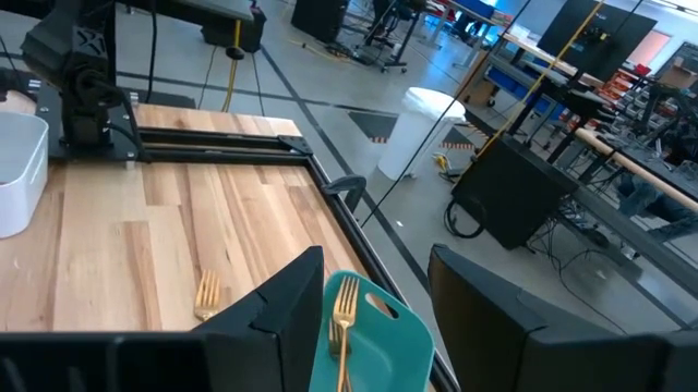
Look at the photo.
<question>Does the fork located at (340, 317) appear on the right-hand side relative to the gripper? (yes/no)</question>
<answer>No.</answer>
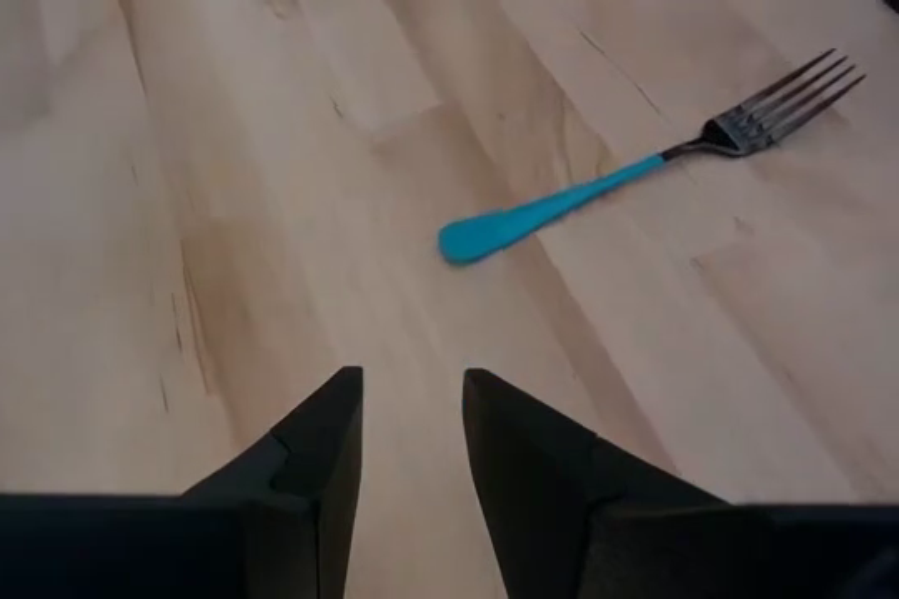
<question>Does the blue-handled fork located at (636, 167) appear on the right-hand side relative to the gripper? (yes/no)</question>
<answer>Yes.</answer>
